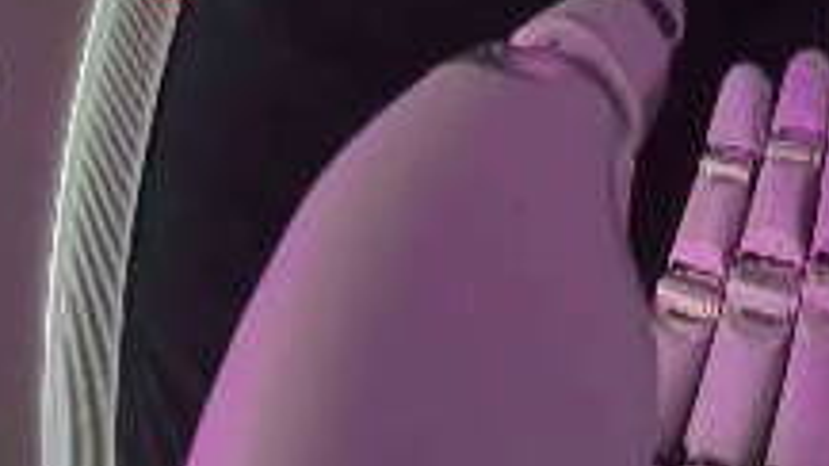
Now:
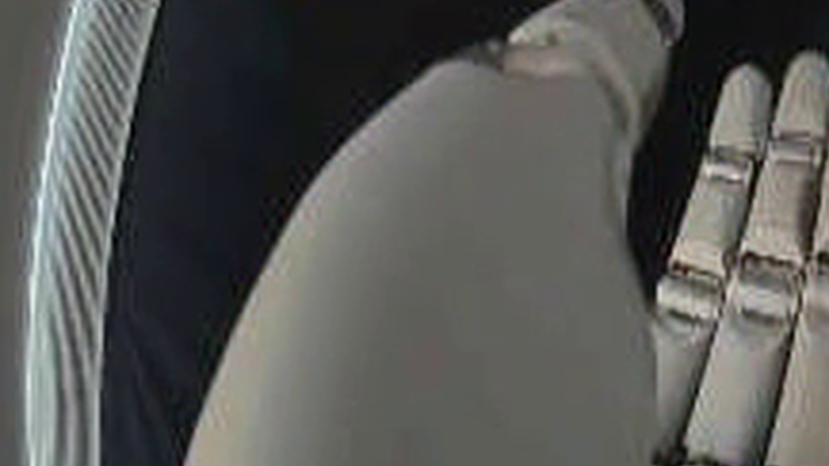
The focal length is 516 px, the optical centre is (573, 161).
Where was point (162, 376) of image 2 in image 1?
[178, 396]
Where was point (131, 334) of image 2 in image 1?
[148, 353]
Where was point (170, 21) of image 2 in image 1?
[185, 42]
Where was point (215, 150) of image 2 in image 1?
[232, 172]
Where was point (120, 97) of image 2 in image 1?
[134, 119]
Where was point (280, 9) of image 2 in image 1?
[296, 32]
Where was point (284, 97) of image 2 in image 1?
[300, 120]
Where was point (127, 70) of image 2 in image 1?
[142, 92]
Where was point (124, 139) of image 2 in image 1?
[140, 161]
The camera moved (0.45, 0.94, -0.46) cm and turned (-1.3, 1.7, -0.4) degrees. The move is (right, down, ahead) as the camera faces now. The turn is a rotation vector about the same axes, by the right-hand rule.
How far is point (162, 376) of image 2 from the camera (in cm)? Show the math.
Same point in image 1: (178, 396)
Lens distortion: too large to triangulate
Depth ≈ 84.5 cm
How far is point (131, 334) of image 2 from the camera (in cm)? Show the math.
Same point in image 1: (148, 353)
Lens distortion: too large to triangulate
Depth ≈ 91.1 cm
